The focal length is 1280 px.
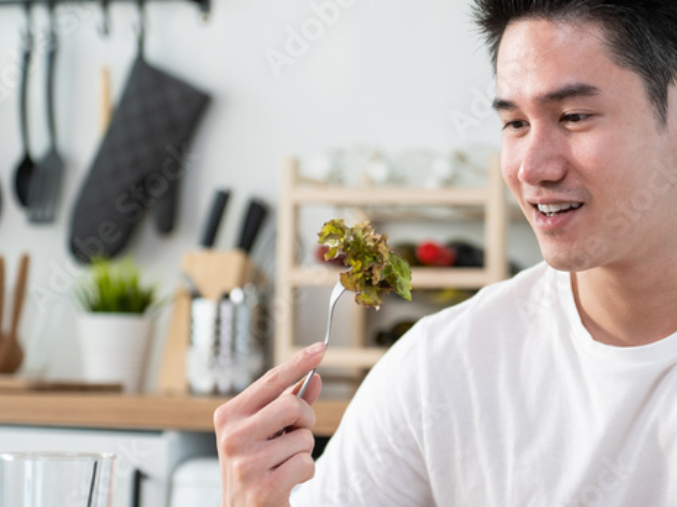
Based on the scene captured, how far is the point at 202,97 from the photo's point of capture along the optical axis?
3070 millimetres

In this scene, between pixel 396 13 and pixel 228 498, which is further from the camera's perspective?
pixel 396 13

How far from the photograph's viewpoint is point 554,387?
137 cm

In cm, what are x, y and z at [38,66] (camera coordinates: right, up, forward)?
(-74, 46, 326)

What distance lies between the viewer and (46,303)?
10.6 ft

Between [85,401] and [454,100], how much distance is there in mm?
1072

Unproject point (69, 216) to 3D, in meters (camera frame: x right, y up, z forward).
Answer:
(-0.65, 0.09, 3.20)

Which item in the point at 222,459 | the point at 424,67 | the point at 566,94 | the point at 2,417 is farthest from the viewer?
the point at 424,67

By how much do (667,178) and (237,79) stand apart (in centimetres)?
185

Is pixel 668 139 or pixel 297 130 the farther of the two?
pixel 297 130

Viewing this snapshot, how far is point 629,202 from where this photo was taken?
4.34 ft

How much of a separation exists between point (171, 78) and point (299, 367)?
2.16 m

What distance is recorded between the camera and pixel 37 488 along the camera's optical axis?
0.78m

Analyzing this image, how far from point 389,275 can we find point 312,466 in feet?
0.59

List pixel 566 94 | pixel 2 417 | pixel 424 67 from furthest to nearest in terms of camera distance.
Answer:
pixel 424 67
pixel 2 417
pixel 566 94

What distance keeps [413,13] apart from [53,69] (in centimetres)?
92

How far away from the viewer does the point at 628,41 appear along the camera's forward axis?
1.33m

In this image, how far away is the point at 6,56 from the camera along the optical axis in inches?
130

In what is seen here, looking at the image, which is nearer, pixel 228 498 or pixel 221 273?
pixel 228 498

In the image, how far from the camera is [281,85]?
306 cm

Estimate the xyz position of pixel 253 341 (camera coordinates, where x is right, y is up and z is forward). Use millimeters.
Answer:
(-180, -188, 2767)

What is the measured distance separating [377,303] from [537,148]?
0.97ft

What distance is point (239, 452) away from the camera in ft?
3.48
